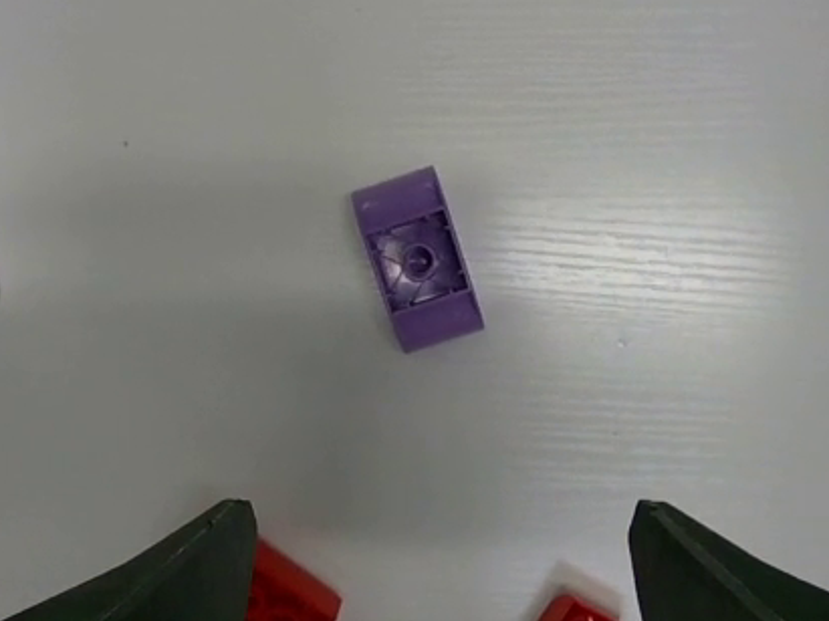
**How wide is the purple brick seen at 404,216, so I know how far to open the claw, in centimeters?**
About 3.1 cm

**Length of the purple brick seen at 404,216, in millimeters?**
About 60 mm

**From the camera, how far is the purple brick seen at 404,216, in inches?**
About 10.9 in

